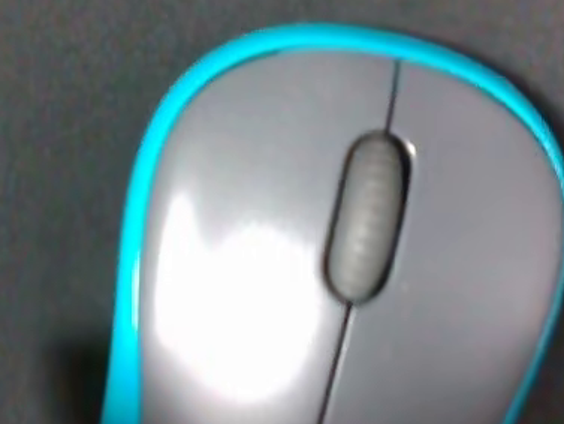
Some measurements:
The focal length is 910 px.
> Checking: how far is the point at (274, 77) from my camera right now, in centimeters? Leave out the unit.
11.0
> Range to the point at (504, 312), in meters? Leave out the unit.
0.109
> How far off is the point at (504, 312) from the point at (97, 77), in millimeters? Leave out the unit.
62
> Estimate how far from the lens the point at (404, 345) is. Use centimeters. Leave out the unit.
10.8
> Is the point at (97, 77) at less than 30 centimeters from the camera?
yes
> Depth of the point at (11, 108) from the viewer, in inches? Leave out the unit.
5.0
